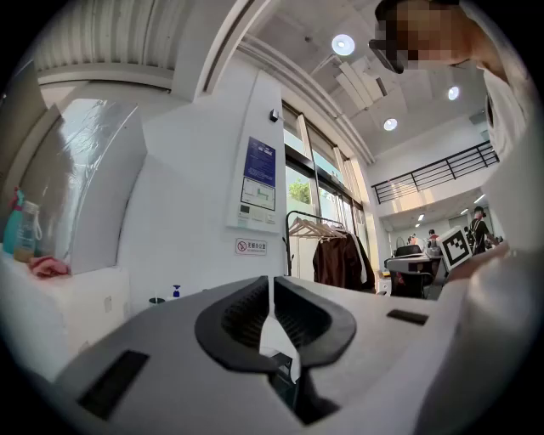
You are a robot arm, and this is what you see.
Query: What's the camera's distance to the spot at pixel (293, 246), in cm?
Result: It's roughly 139.4 cm from the lens.
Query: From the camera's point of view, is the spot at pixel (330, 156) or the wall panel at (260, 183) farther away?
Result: The spot at pixel (330, 156).
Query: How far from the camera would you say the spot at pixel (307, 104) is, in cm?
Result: Looks like 259.3 cm.
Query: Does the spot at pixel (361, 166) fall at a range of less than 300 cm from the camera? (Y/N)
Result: N
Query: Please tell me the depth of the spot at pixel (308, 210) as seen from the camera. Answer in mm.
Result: Somewhere near 1959 mm.
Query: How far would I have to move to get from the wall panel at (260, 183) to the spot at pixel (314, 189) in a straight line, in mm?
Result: I'd say 1350 mm.
